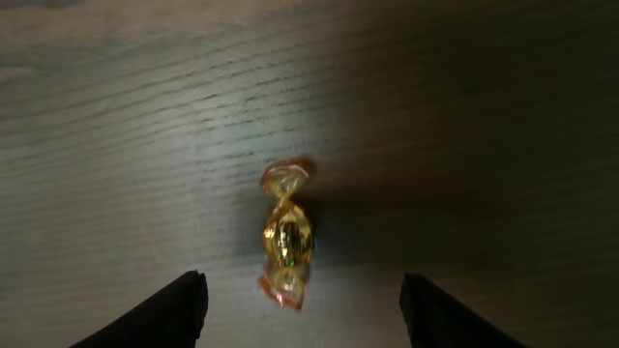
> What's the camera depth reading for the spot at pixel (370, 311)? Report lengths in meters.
0.142 metres
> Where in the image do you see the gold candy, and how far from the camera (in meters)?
(286, 235), 0.119 metres
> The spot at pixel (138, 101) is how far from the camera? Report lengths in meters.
0.124 metres
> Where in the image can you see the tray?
no tray in this image
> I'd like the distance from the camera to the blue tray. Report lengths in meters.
no blue tray visible
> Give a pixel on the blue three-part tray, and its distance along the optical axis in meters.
not visible
